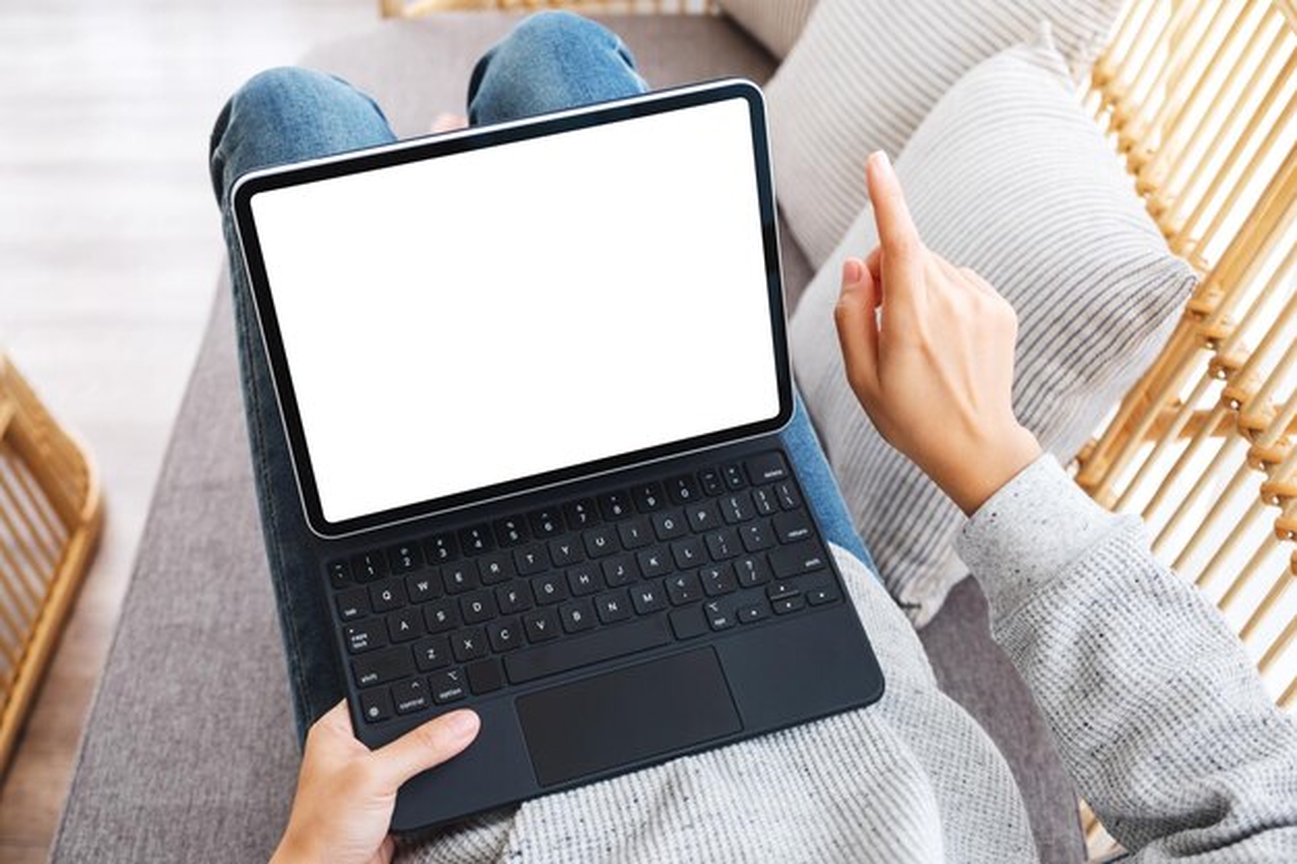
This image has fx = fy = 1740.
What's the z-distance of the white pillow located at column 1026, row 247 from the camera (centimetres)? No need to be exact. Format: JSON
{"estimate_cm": 102}
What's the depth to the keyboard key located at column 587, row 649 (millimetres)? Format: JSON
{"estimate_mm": 934}
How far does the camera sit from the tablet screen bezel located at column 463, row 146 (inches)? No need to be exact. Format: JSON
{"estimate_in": 35}
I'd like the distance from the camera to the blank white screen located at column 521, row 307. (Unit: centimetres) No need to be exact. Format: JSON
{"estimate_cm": 94}
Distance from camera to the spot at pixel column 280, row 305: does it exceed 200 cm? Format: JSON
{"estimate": false}
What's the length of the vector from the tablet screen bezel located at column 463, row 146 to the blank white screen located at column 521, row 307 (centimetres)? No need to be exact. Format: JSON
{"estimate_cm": 10}
